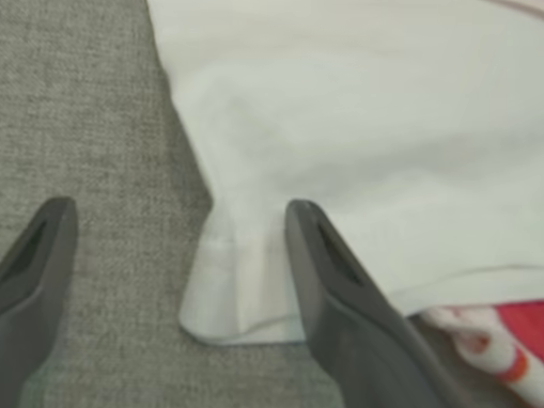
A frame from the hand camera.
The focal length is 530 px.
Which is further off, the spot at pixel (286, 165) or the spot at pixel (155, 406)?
The spot at pixel (286, 165).

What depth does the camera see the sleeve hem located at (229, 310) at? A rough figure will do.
Roughly 10cm.

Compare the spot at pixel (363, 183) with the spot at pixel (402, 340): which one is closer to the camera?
The spot at pixel (402, 340).

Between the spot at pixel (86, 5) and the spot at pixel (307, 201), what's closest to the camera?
The spot at pixel (307, 201).

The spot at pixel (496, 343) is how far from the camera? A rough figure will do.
Roughly 10cm.

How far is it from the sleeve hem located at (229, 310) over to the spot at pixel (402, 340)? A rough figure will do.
Roughly 3cm.

